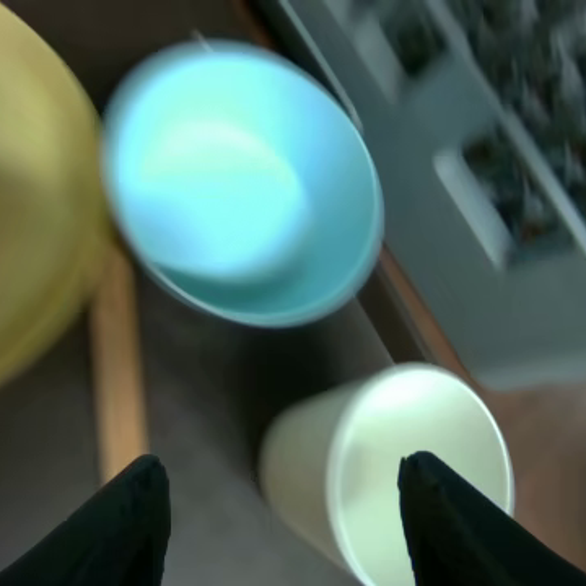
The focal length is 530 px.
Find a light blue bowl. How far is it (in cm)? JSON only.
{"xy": [240, 173], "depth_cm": 26.3}
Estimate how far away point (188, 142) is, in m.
0.251
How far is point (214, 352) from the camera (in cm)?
24.3
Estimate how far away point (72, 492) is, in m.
0.208
